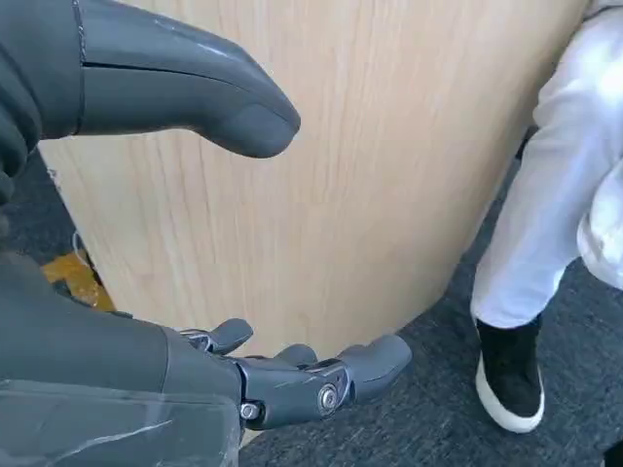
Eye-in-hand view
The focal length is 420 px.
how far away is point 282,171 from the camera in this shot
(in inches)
Close to 13.1 inches.

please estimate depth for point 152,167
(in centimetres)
About 25.5 centimetres.

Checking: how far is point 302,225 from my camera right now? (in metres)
That's 0.398 metres.

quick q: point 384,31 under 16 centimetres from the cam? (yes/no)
no

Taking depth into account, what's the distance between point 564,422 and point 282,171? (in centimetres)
Roughly 83.2 centimetres in a straight line.

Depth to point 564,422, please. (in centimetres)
Around 83.1 centimetres.

